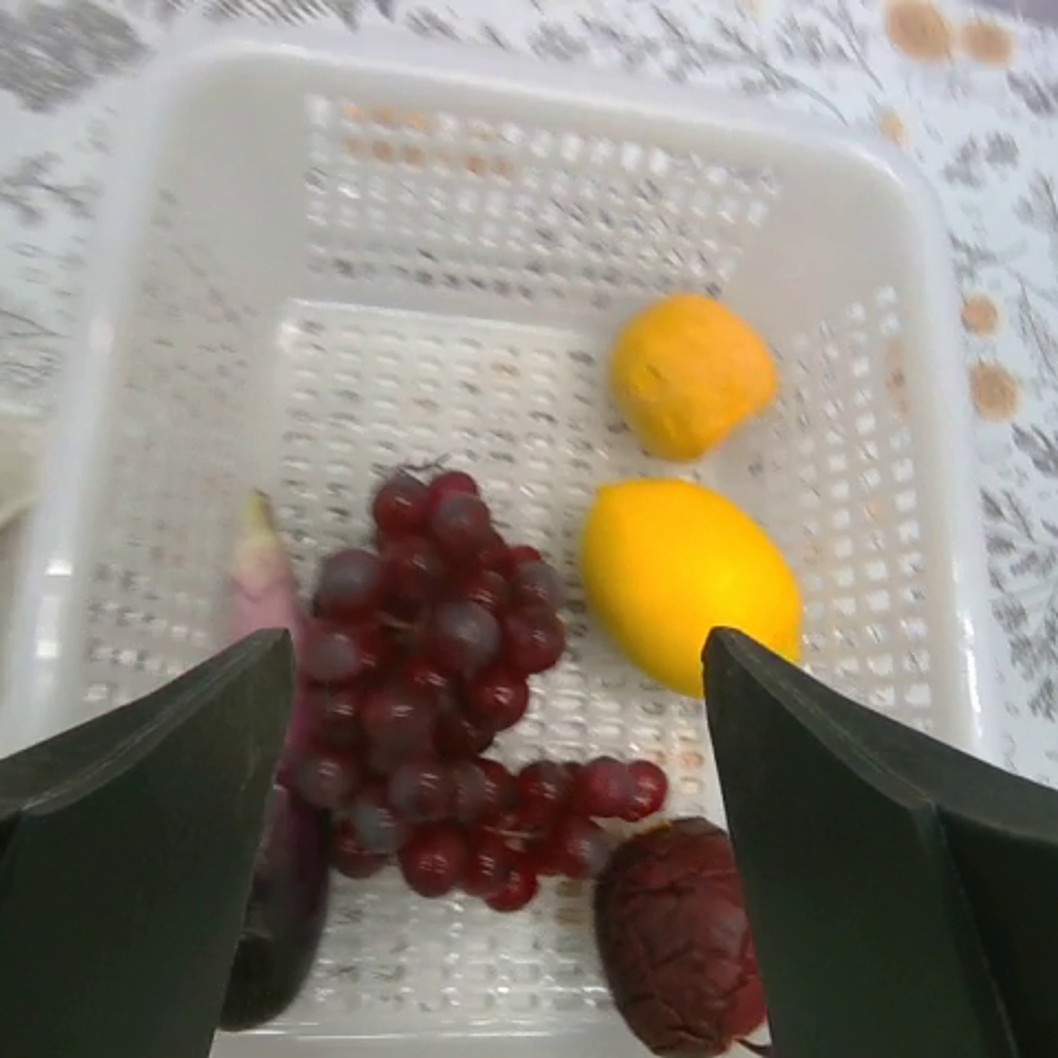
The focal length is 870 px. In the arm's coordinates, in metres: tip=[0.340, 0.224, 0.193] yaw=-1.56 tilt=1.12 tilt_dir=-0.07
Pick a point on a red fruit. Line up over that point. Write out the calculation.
Red fruit: pixel (437, 849)
Going straight down, the gripper lands at: (433, 695)
Error right in the image ~ 0.003 m
Error up in the image ~ -0.046 m
Image right, in the arm's axes = (cos(yaw), sin(yaw)) = (cos(-1.56), sin(-1.56)) = (0.011, -1.000)
Image up, in the arm's axes = (-sin(yaw), cos(yaw)) = (1.000, 0.011)
Move = error right * image right + error up * image up = 0.003 * (0.011, -1.000) + (-0.046) * (1.000, 0.011) = (-0.046, -0.004) m
Goal = tip + move = (0.340, 0.224) + (-0.046, -0.004) = (0.294, 0.220) m
Length of the move = sqrt((-0.046)**2 + (-0.004)**2) = 0.046 m
Already lined up (within 0.02 m)? 0.046 >= 0.02, so no
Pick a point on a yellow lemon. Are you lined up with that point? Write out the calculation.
Yellow lemon: pixel (682, 567)
Going straight down, the gripper lands at: (433, 695)
Error right in the image ~ 0.080 m
Error up in the image ~ 0.042 m
Image right, in the arm's axes = (cos(yaw), sin(yaw)) = (cos(-1.56), sin(-1.56)) = (0.011, -1.000)
Image up, in the arm's axes = (-sin(yaw), cos(yaw)) = (1.000, 0.011)
Move = error right * image right + error up * image up = 0.080 * (0.011, -1.000) + 0.042 * (1.000, 0.011) = (0.043, -0.080) m
Goal = tip + move = (0.340, 0.224) + (0.043, -0.080) = (0.383, 0.144) m
Length of the move = sqrt(0.043**2 + (-0.080)**2) = 0.091 m
Lined up (within 0.02 m)? 0.091 >= 0.02, so no
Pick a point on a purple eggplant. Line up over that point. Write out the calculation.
Purple eggplant: pixel (285, 920)
Going straight down, the gripper lands at: (433, 695)
Error right in the image ~ -0.042 m
Error up in the image ~ -0.066 m
Image right, in the arm's axes = (cos(yaw), sin(yaw)) = (cos(-1.56), sin(-1.56)) = (0.011, -1.000)
Image up, in the arm's axes = (-sin(yaw), cos(yaw)) = (1.000, 0.011)
Move = error right * image right + error up * image up = -0.042 * (0.011, -1.000) + (-0.066) * (1.000, 0.011) = (-0.066, 0.041) m
Goal = tip + move = (0.340, 0.224) + (-0.066, 0.041) = (0.274, 0.265) m
Length of the move = sqrt((-0.066)**2 + 0.041**2) = 0.078 m
Already lined up (within 0.02 m)? 0.078 >= 0.02, so no
